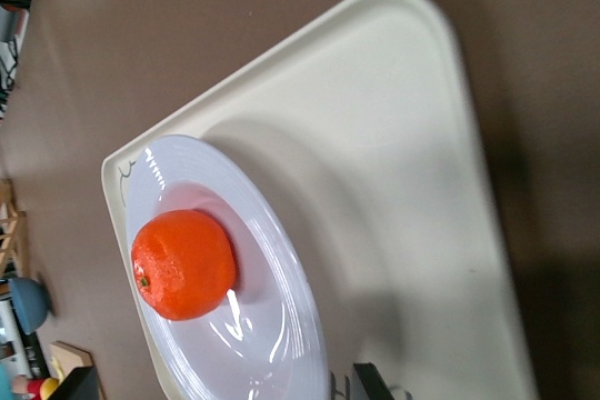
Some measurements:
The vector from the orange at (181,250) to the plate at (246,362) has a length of 4 in.
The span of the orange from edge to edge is 3 in.
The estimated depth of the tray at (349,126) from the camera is 8 in.
